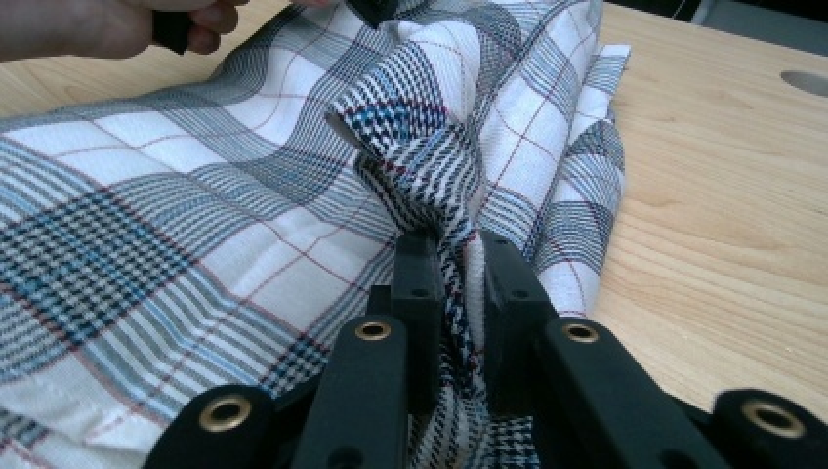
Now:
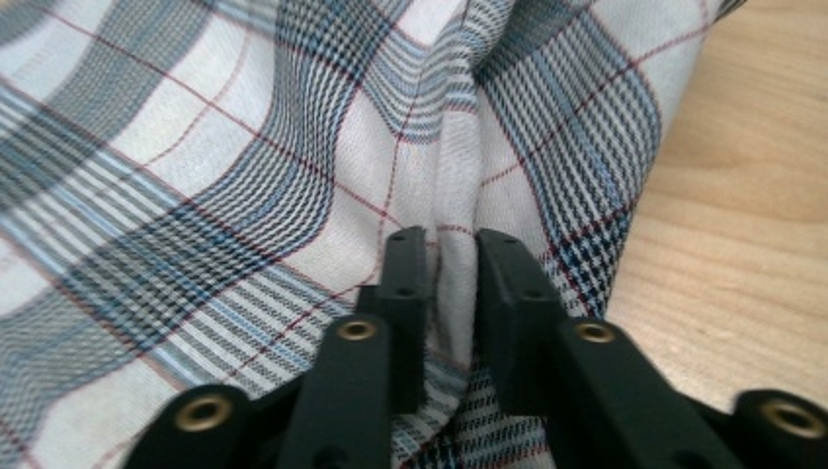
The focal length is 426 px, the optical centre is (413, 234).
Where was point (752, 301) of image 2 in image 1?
[818, 332]
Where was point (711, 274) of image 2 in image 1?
[785, 313]
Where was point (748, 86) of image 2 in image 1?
[770, 199]
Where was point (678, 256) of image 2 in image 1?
[760, 300]
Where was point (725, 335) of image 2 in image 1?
[806, 352]
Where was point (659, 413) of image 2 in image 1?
on the gripper
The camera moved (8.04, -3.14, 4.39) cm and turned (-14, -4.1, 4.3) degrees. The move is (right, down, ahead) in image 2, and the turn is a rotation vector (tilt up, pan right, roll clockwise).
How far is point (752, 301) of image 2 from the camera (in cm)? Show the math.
Same point in image 1: (818, 332)
Lens distortion: small
With the camera's turn undone = (818, 332) rotated by (14, 4.1, -4.3) degrees = (875, 196)
Disparity in x = 875 − 752 = 123 px
Pixels from centre = 875 − 413 = 462 px
Depth = (focal length × move right − pixels from centre × move ahead) ÷ disparity = (426 × 8.04 − 462 × 4.39) ÷ 123 = (3425.04 − 2028.18) ÷ 123 = 1396.86 ÷ 123 = 11.4 cm
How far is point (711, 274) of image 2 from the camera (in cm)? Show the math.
Same point in image 1: (785, 313)
Lens distortion: small
With the camera's turn undone = (785, 313) rotated by (14, 4.1, -4.3) degrees = (840, 179)
Disparity in x = 840 − 711 = 129 px
Pixels from centre = 840 − 413 = 427 px
Depth = (focal length × move right − pixels from centre × move ahead) ÷ disparity = (426 × 8.04 − 427 × 4.39) ÷ 129 = (3425.04 − 1874.53) ÷ 129 = 1550.51 ÷ 129 = 12.0 cm
